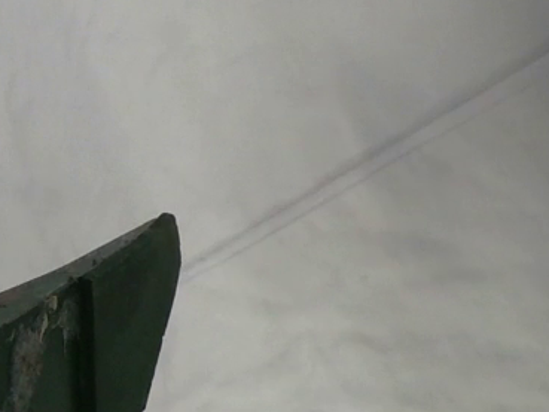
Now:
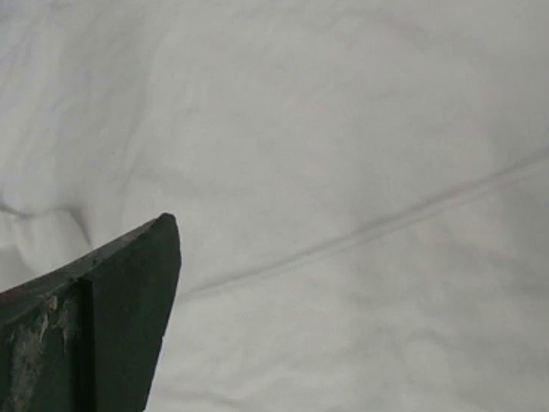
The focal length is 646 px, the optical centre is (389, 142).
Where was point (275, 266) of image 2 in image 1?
hidden
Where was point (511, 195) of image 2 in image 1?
[419, 164]
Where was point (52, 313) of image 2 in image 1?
on the gripper
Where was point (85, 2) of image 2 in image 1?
out of view
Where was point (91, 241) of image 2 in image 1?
out of view
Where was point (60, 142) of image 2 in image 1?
out of view
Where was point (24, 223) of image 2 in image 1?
out of view
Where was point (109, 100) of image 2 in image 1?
out of view
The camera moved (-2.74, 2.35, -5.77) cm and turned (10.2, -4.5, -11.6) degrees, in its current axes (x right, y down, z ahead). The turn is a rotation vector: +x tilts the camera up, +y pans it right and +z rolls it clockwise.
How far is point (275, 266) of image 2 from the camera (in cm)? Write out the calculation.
Same point in image 1: hidden, so can't triangulate
Depth ≈ 30.9 cm
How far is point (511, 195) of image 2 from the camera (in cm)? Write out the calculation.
Same point in image 1: (419, 164)
Lens distortion: small
With the camera's turn undone = (419, 164) rotated by (-10.2, 4.5, 11.6) degrees = (454, 292)
Disparity in y = 292 − 195 = 97 px
Pixels from centre = 292 − 142 = 150 px
Depth = (focal length × move down − pixels from centre × move ahead) / disparity = (646 × 2.35 − 150 × (-5.77)) / 97 = (1518.1 − (-865.5)) / 97 = 2383.6 / 97 = 24.6 cm
